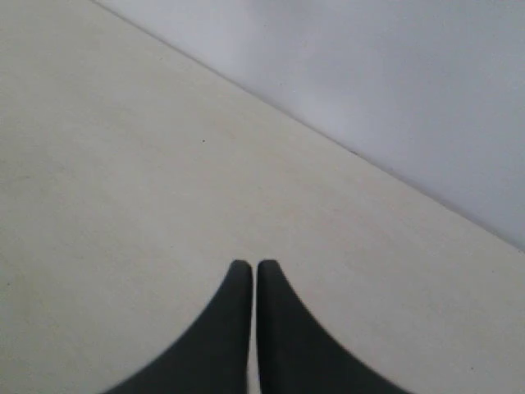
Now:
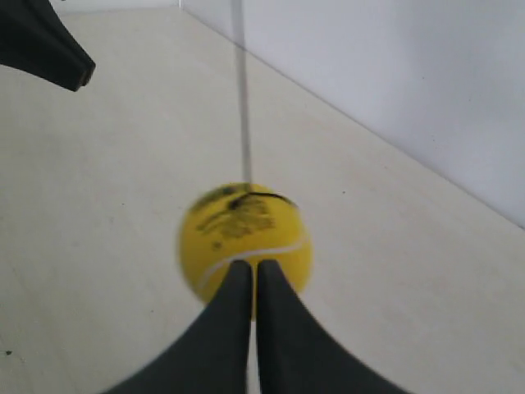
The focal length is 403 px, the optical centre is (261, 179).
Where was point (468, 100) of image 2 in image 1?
[305, 46]
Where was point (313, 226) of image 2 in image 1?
[176, 179]
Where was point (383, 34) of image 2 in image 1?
out of view
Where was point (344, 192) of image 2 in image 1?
[204, 142]
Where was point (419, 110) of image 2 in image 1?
[266, 57]
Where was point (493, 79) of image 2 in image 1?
[322, 25]
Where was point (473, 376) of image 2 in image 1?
[316, 283]
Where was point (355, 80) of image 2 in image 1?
[206, 29]
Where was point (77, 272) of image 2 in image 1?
out of view
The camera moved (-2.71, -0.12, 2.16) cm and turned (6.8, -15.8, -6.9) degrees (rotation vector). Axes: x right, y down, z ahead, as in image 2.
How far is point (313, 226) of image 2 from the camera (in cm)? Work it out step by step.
In image 1: (176, 179)
Lens distortion: small
Corrected for the turn = (176, 179) rotated by (-6.8, 15.8, 6.9) degrees = (286, 223)
Parallax in x = 286 − 313 = -27 px
Pixels from centre = 286 − 261 = 25 px
Depth = (focal length × move right − pixels from centre × move ahead) / parallax = (403 × (-2.71) − 25 × 2.16) / (-27) = (-1092.13 − 54) / (-27) = -1146.13 / (-27) = 42.4 cm
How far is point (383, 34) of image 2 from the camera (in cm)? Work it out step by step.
In image 1: out of view, so can't triangulate
Estimated depth ≈ 53.6 cm
